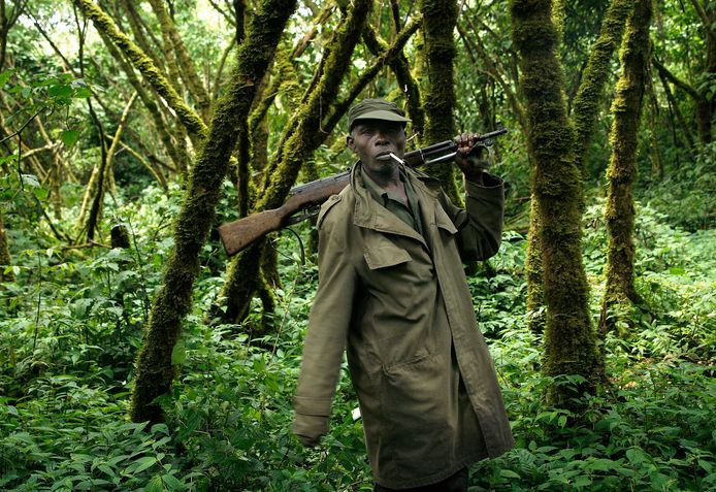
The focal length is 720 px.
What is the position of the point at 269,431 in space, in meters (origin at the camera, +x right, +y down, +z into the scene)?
(-0.51, 1.08, 4.18)

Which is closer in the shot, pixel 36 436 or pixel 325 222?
pixel 325 222

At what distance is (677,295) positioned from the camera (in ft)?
24.6

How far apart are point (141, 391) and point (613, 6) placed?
5.10 metres

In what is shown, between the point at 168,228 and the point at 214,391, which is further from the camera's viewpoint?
the point at 168,228

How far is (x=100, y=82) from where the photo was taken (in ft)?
63.9

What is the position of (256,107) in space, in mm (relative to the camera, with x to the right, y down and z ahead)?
(-1208, -1644, 8562)

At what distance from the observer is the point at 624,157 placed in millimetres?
7125

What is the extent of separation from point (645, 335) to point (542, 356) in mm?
2449

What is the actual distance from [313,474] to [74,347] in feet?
10.5

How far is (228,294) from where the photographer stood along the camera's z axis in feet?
22.7

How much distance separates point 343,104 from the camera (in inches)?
276

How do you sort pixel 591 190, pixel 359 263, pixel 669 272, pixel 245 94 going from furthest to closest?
1. pixel 591 190
2. pixel 669 272
3. pixel 245 94
4. pixel 359 263

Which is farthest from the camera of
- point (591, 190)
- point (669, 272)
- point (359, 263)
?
point (591, 190)

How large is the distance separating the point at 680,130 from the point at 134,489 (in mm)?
16487

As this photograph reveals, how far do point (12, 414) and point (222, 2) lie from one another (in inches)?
695

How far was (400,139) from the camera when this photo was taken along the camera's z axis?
10.4ft

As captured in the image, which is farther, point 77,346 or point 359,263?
point 77,346

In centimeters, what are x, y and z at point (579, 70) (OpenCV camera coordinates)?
(459, -364, 1493)

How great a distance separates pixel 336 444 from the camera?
3.80 metres

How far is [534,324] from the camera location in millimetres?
6934

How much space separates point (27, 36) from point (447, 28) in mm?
17706

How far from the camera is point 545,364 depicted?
4.60m
